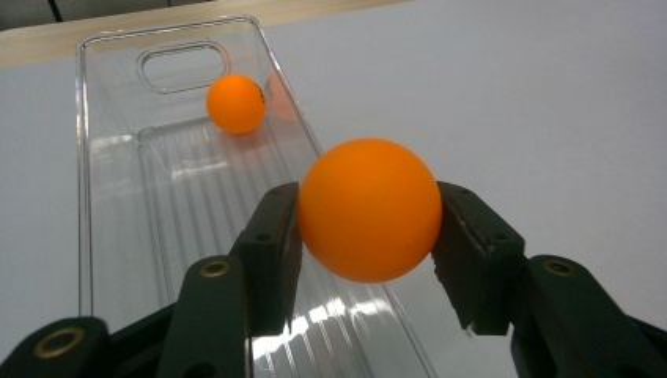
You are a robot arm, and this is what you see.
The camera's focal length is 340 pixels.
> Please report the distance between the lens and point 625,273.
about 21.4 cm
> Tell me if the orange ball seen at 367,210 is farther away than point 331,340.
no
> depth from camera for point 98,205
about 21.5 cm
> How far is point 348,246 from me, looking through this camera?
about 7.3 cm
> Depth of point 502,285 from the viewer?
about 7.0 cm
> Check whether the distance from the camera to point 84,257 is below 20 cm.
yes
